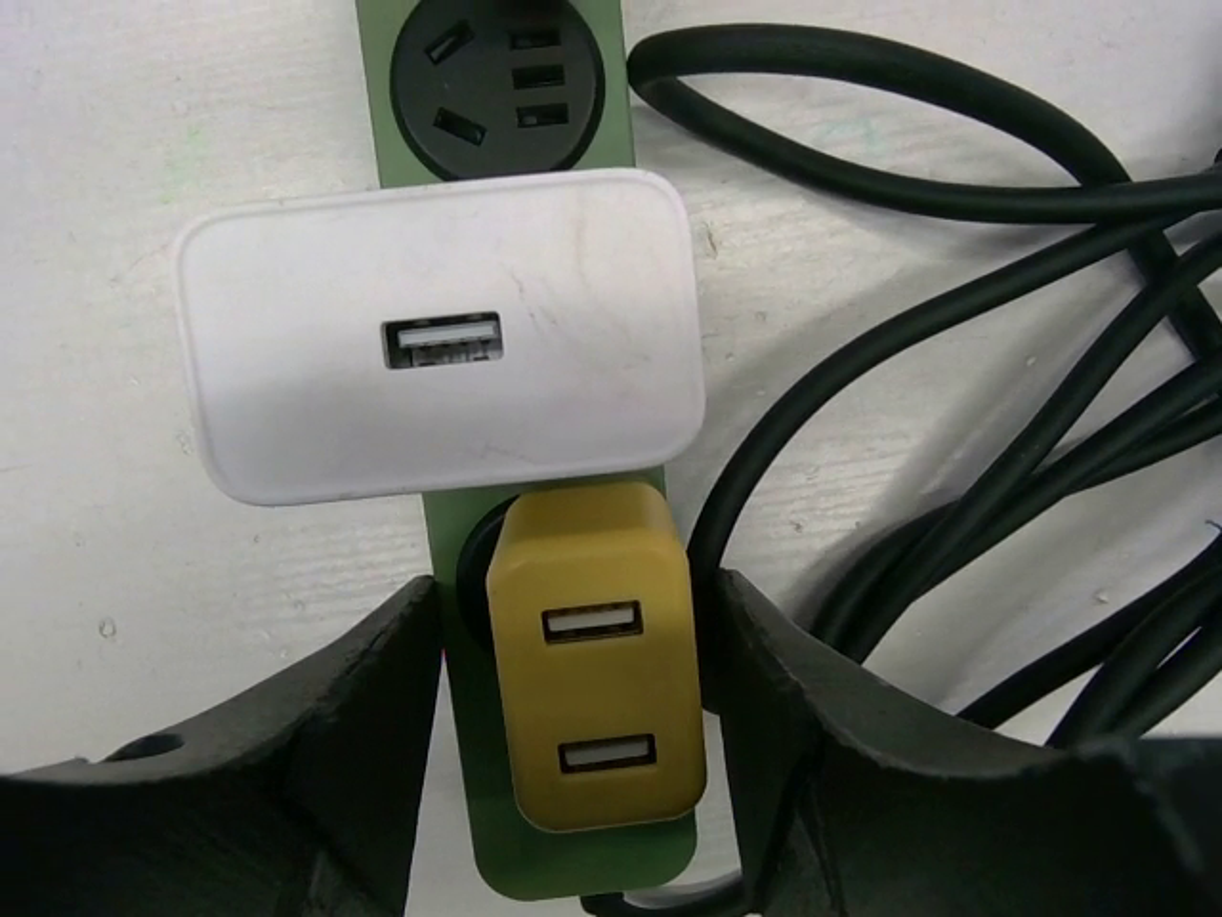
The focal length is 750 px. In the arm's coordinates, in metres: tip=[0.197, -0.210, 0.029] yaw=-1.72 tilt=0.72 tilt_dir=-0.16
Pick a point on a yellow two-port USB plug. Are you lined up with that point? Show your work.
Yellow two-port USB plug: pixel (592, 688)
Going straight down, the gripper lands at: (582, 587)
Gap right in the image ≈ 0.002 m
Gap up in the image ≈ -0.001 m
Image right, in the arm's axes = (cos(yaw), sin(yaw)) = (cos(-1.72), sin(-1.72)) = (-0.149, -0.989)
Image up, in the arm's axes = (-sin(yaw), cos(yaw)) = (0.989, -0.149)
Move = gap right × image right + gap up × image up = 0.002 × (-0.149, -0.989) + (-0.001) × (0.989, -0.149) = (-0.001, -0.002) m
New position = tip + move = (0.197, -0.210) + (-0.001, -0.002) = (0.196, -0.212) m
Distance to move = √((-0.001)² + (-0.002)²) = 0.002 m
Lined up (within 0.02 m)? 0.002 < 0.02, so yes
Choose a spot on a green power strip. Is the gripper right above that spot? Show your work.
Green power strip: pixel (377, 134)
Going straight down, the gripper lands at: (582, 587)
Gap right in the image ≈ -0.035 m
Gap up in the image ≈ 0.083 m
Image right, in the arm's axes = (cos(yaw), sin(yaw)) = (cos(-1.72), sin(-1.72)) = (-0.149, -0.989)
Image up, in the arm's axes = (-sin(yaw), cos(yaw)) = (0.989, -0.149)
Move = gap right × image right + gap up × image up = -0.035 × (-0.149, -0.989) + 0.083 × (0.989, -0.149) = (0.087, 0.022) m
New position = tip + move = (0.197, -0.210) + (0.087, 0.022) = (0.284, -0.188) m
Distance to move = √(0.087² + 0.022²) = 0.090 m
Lined up (within 0.02 m)? 0.090 ≥ 0.02, so no
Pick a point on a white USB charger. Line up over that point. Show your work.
White USB charger: pixel (440, 354)
Going straight down, the gripper lands at: (582, 587)
Gap right in the image ≈ -0.018 m
Gap up in the image ≈ 0.044 m
Image right, in the arm's axes = (cos(yaw), sin(yaw)) = (cos(-1.72), sin(-1.72)) = (-0.149, -0.989)
Image up, in the arm's axes = (-sin(yaw), cos(yaw)) = (0.989, -0.149)
Move = gap right × image right + gap up × image up = -0.018 × (-0.149, -0.989) + 0.044 × (0.989, -0.149) = (0.046, 0.011) m
New position = tip + move = (0.197, -0.210) + (0.046, 0.011) = (0.243, -0.199) m
Distance to move = √(0.046² + 0.011²) = 0.047 m
Lined up already (within 0.02 m)? 0.047 ≥ 0.02, so no
